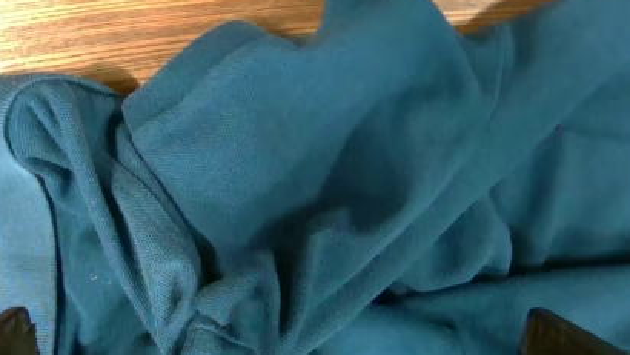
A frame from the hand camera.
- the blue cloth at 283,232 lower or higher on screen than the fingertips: higher
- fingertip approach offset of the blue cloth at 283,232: 10.1 cm
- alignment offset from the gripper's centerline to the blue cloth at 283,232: right by 0.1 cm / down by 4.7 cm
